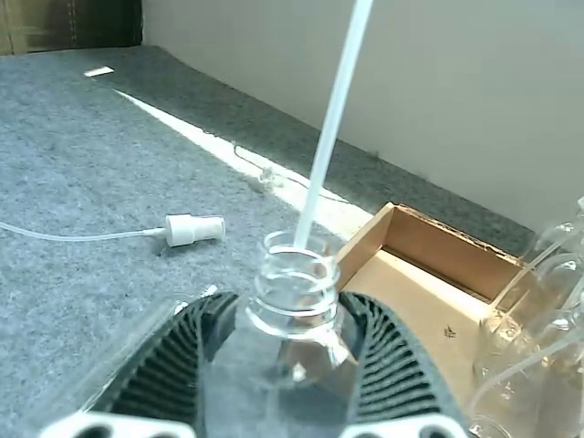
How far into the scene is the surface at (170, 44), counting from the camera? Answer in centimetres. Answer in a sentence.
From the look of it, the surface at (170, 44) is 65.6 centimeters from the camera.
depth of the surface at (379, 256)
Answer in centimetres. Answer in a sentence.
Measured from the camera, the surface at (379, 256) is 33.5 centimeters away.
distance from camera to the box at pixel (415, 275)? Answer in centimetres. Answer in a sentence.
Along the camera's viewing axis, the box at pixel (415, 275) is 32.5 centimeters out.
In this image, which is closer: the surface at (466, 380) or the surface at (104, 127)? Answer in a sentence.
Measured from the camera, the closer of the surface at (466, 380) and the surface at (104, 127) is the surface at (466, 380).
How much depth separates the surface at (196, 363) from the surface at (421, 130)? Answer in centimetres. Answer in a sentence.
The distance from the camera to the surface at (421, 130) exceeds that to the surface at (196, 363) by 35.8 centimeters.
